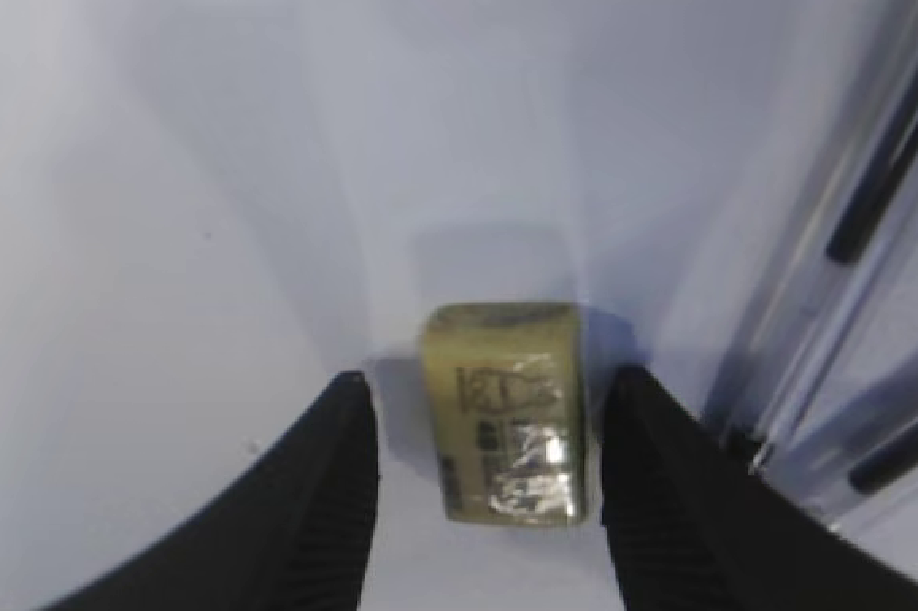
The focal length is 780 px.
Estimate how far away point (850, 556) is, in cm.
7.1
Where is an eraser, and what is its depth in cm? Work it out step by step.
Pixel: (507, 419)
Endpoints: (497, 302), (512, 525)
Size in pixels = sqrt((512 - 497)**2 + (525 - 302)**2) = 224 px
True size ~ 3.4 cm
Distance from the camera = focal length * true size / size in pixels = 780 * 3.4 / 224 = 11.8 cm
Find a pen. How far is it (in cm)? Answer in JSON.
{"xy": [888, 195], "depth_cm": 10.1}
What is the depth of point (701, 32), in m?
0.095
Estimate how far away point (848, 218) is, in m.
0.103
